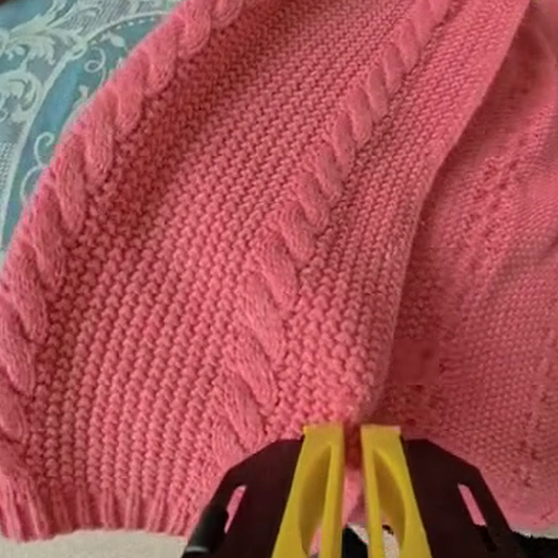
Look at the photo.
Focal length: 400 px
Prompt: Which sits in front relative to the camera, the spot at (551, 139) or the spot at (441, 245)?
Response: spot at (441, 245)

Prompt: Give me the range from the camera to the spot at (521, 292). In millimeters, please. Roughly is fine. Just the number.
Response: 260

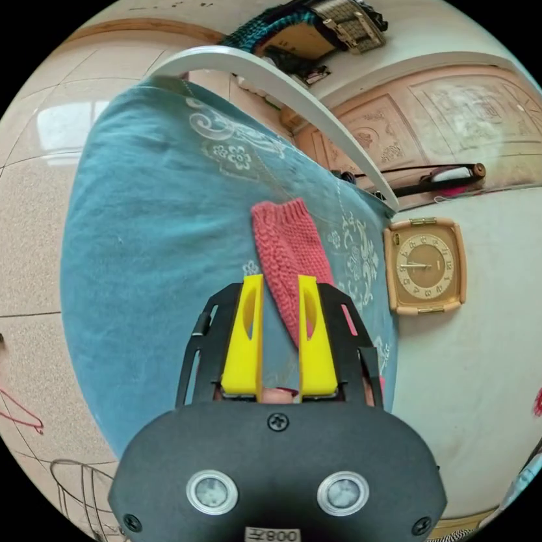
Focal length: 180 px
Prompt: Give me the range from the camera to the spot at (263, 410). In millimeters, please. Roughly is fine. Just the number.
Response: 47

